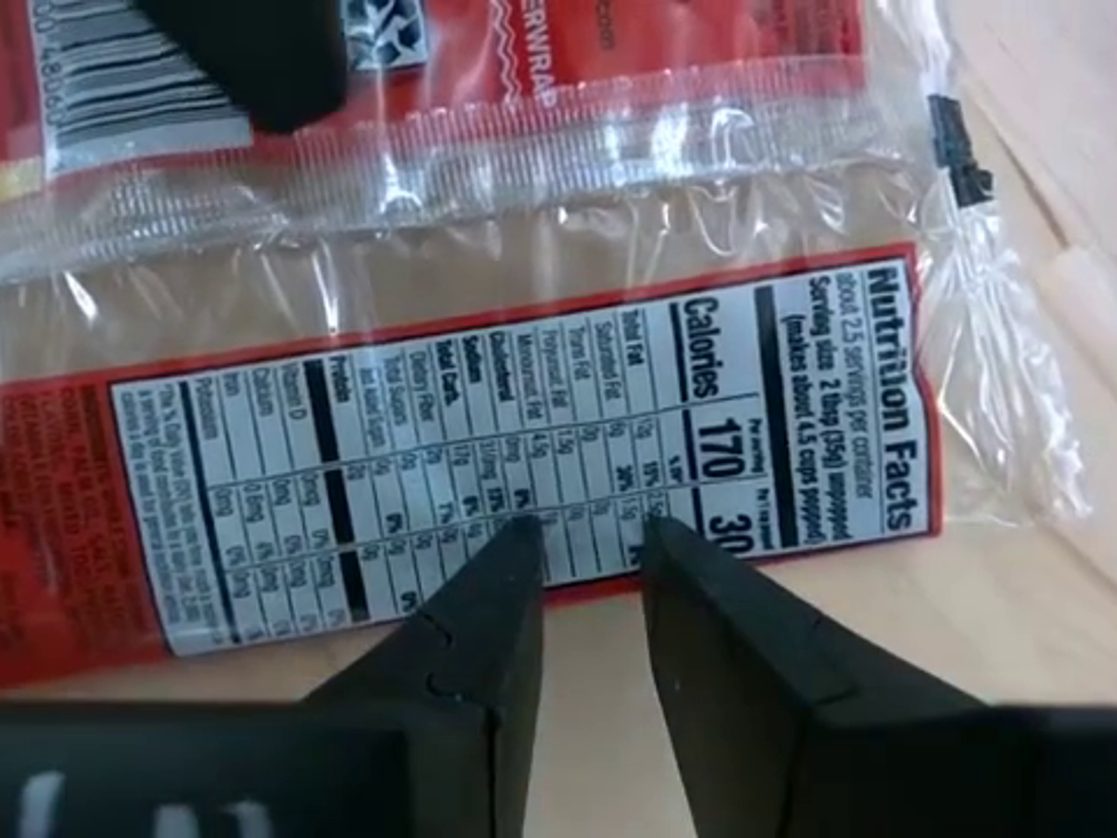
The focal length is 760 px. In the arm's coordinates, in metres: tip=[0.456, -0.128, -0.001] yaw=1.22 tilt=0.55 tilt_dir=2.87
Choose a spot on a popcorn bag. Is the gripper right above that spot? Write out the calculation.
Popcorn bag: pixel (196, 387)
Where the gripper would land: (596, 554)
Error right in the image ≈ -0.055 m
Error up in the image ≈ 0.022 m
Image right, in the arm's axes = (cos(yaw), sin(yaw)) = (cos(1.22), sin(1.22)) = (0.344, 0.939)
Image up, in the arm's axes = (-sin(yaw), cos(yaw)) = (-0.939, 0.344)
Move = error right * image right + error up * image up = -0.055 * (0.344, 0.939) + 0.022 * (-0.939, 0.344) = (-0.040, -0.044) m
New position = tip + move = (0.456, -0.128) + (-0.040, -0.044) = (0.416, -0.172) m
Distance to move = sqrt((-0.040)^2 + (-0.044)^2) = 0.059 m
Lined up (within 0.02 m)? 0.059 >= 0.02, so no
